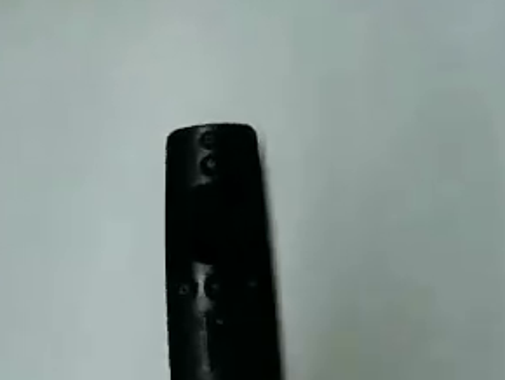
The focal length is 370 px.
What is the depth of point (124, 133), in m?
0.163
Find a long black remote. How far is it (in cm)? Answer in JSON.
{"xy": [222, 307], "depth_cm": 12.1}
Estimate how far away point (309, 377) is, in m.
0.133
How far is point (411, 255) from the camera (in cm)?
14.5
